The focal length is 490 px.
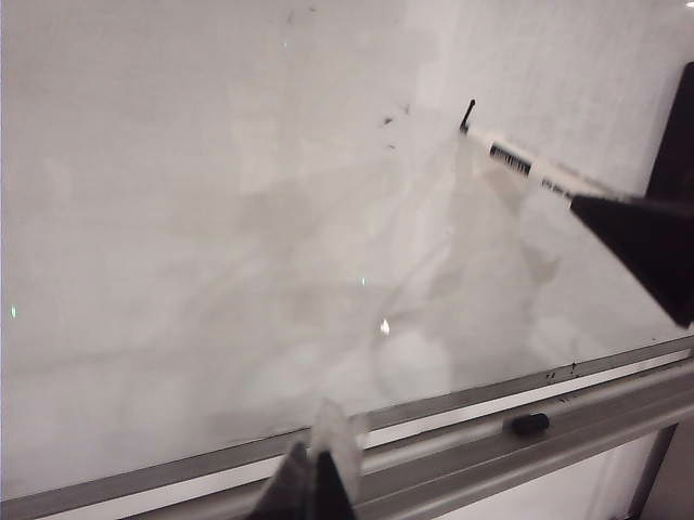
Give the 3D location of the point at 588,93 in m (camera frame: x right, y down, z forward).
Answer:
(0.174, -0.126, 0.371)

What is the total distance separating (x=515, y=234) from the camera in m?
0.395

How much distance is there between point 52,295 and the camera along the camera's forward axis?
9.92 inches

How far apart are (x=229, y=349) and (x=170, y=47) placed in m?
0.177

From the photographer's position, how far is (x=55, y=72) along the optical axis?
8.51 inches

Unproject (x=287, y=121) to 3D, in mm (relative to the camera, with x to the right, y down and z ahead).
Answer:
(-38, -77, 273)

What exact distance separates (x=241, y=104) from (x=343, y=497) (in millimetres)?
222

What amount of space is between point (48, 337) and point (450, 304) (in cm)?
27.2

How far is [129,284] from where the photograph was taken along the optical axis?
26.8 cm

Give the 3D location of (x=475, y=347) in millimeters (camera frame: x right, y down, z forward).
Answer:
(104, 75, 429)

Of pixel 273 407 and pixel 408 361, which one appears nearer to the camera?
pixel 273 407

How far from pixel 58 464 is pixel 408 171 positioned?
0.278 metres

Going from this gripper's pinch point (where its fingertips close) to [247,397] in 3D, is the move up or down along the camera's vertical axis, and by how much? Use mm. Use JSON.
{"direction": "down", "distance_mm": 55}

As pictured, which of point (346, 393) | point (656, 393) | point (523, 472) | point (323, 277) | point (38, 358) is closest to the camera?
point (38, 358)

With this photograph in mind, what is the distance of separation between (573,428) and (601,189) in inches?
11.42

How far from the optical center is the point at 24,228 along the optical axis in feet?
0.769

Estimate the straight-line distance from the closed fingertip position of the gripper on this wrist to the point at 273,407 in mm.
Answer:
268

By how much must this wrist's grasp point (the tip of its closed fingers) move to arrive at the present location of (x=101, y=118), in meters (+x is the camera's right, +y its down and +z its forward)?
(-0.110, -0.105, 0.136)

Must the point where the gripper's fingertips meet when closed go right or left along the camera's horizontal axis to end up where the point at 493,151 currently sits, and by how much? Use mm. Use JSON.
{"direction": "right", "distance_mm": 98}

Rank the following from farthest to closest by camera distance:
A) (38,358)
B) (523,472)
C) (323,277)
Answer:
(523,472) > (323,277) > (38,358)

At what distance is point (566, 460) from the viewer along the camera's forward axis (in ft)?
1.431

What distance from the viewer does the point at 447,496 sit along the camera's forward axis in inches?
14.91

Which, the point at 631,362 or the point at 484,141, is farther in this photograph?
the point at 631,362

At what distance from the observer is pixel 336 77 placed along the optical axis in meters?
0.275

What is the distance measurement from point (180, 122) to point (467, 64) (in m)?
0.179

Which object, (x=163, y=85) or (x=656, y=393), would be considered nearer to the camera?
(x=163, y=85)

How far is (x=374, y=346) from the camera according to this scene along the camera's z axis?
372mm
